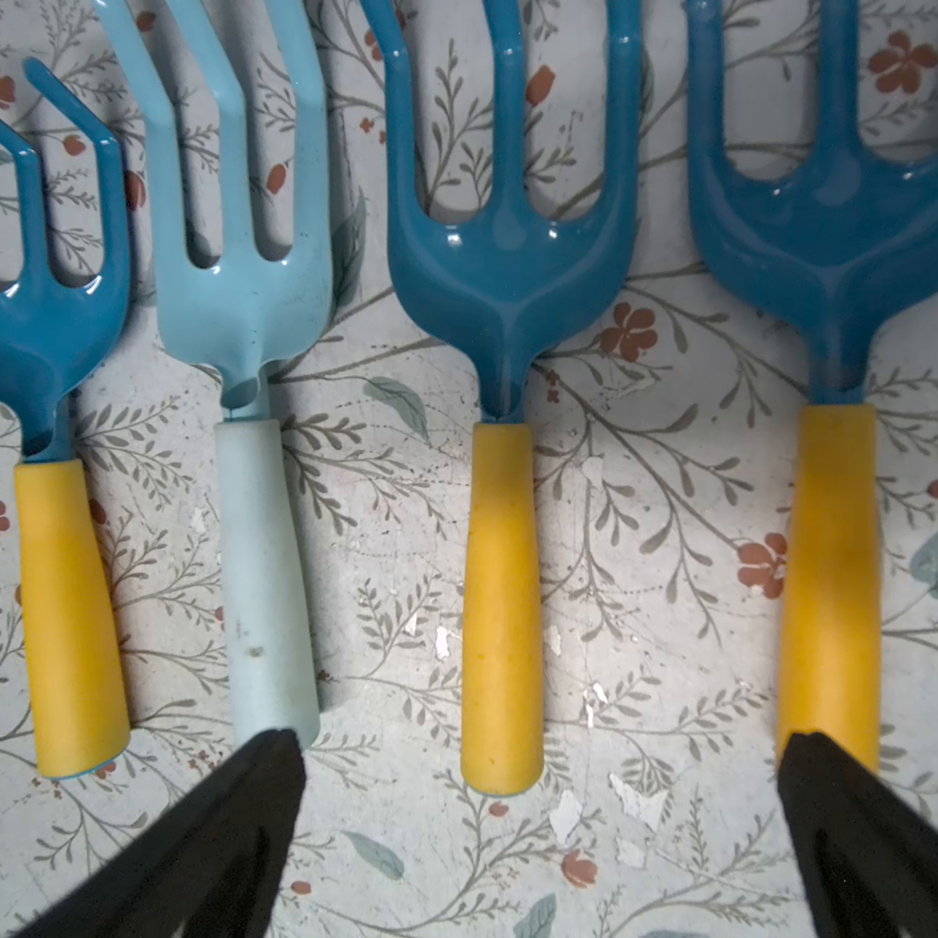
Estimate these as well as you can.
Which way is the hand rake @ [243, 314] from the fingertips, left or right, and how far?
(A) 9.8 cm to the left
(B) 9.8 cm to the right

A

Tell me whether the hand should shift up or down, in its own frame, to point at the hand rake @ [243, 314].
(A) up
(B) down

A

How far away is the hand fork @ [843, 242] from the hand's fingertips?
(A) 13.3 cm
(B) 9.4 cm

A

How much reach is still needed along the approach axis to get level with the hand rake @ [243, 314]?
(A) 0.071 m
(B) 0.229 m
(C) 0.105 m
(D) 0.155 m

C

